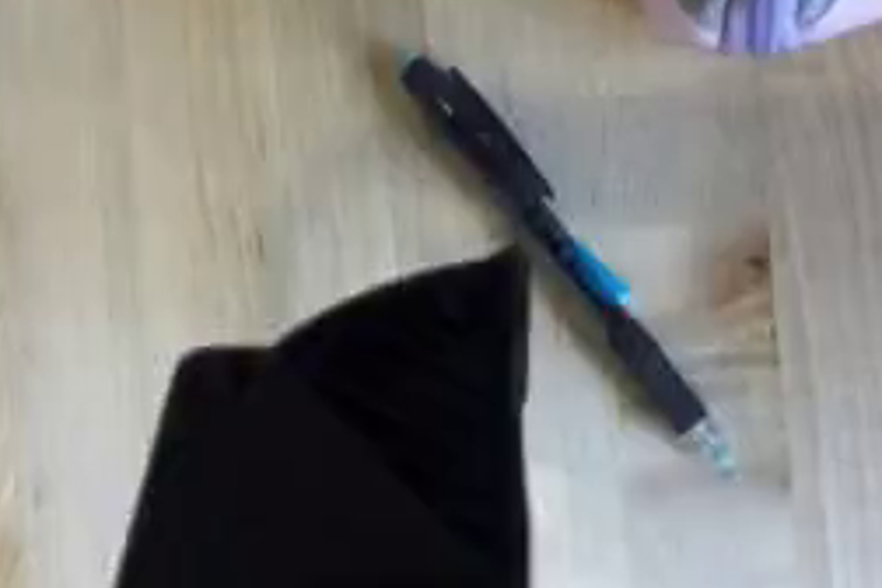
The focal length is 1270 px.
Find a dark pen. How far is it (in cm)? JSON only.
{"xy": [449, 99], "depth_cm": 35.9}
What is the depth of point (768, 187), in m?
0.356
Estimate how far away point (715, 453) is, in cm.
35.6
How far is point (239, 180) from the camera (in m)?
0.377
